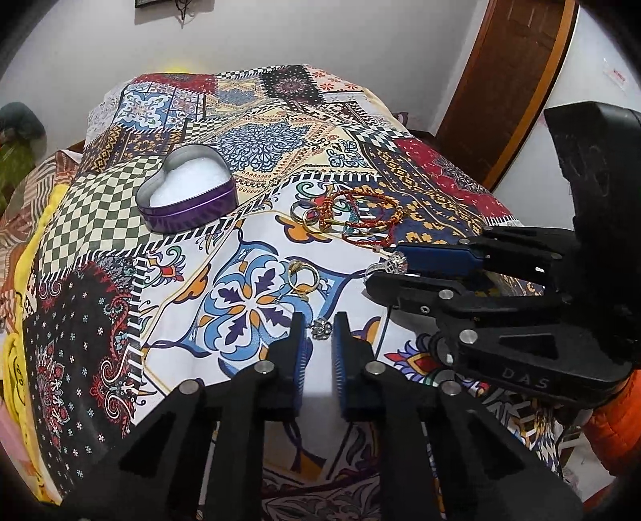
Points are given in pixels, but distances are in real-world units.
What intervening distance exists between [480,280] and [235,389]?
0.150m

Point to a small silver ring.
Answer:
[321, 330]

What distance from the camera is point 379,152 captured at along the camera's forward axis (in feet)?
0.967

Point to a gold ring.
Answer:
[303,277]

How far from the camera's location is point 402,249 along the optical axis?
0.152 m

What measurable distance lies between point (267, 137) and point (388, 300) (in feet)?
0.857

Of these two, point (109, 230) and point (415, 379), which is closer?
point (415, 379)

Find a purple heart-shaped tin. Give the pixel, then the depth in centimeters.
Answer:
[188,192], 19.7 centimeters

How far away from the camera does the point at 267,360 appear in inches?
3.34

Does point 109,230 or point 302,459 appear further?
point 109,230

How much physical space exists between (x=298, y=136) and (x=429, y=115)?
2.084 m

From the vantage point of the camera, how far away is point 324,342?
0.118 metres

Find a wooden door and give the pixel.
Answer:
(509, 80)

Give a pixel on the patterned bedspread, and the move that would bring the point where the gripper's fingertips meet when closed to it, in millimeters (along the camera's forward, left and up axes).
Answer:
[248, 136], offset (154, 94, 193)

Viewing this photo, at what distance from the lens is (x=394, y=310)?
13.1 cm

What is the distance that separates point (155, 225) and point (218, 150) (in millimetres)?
130

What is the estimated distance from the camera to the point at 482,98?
127.9 centimetres

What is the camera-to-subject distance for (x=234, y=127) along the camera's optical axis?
0.304m

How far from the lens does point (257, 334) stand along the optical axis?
0.392 feet

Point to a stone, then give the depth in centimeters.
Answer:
(391, 265), 15.1 centimeters

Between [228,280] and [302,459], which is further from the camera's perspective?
[228,280]

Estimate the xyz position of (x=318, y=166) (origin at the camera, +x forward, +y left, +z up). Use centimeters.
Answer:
(22.7, 0.3, 8.9)

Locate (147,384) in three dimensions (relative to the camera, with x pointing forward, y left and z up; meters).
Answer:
(0.104, 0.102, -0.075)
